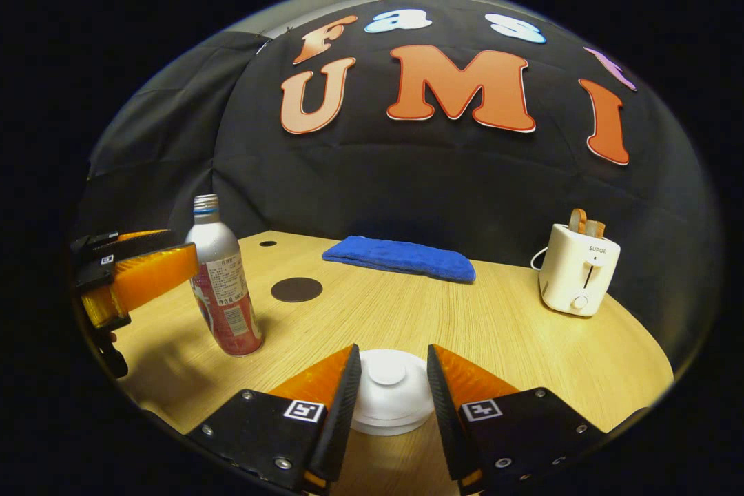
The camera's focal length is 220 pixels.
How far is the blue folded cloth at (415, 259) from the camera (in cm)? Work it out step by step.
Actual span ≈ 37.2 cm
Edge pixels: (333, 246), (473, 269)
Apparent span = √((473 - 333)² + (269 - 246)²) = 142 px
Depth = focal length × actual span / apparent span = 220 × 37.2 / 142 = 57.6 cm
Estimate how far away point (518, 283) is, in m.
0.466
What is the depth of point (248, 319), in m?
0.198
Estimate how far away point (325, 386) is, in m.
0.094
